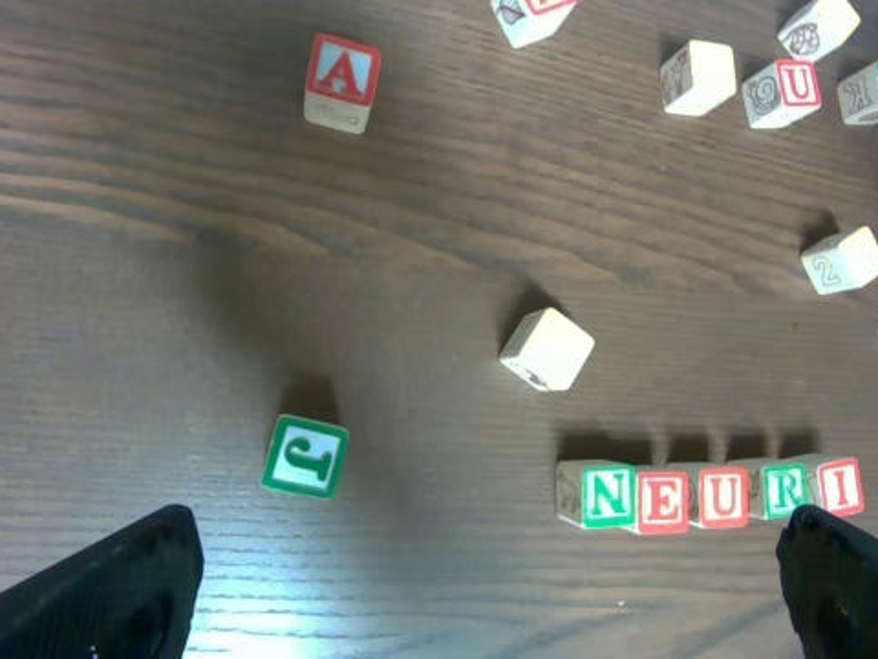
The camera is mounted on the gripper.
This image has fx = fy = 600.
How far past the fingertips, in the pointing direction, is the green cube at (x=308, y=447)? A rough figure will do. Tell me briefly.
0.13 m along the approach axis.
What's the move from fingertips to the pale-sided cube at (x=697, y=74), per gripper axis? A rough figure will do. Answer in a sentence.
I'd say 0.12 m to the right, 0.06 m up and 0.29 m forward.
Does the end effector need a leftward or rightward shift to align with the green cube at (x=308, y=447)? Tell me briefly.
Left.
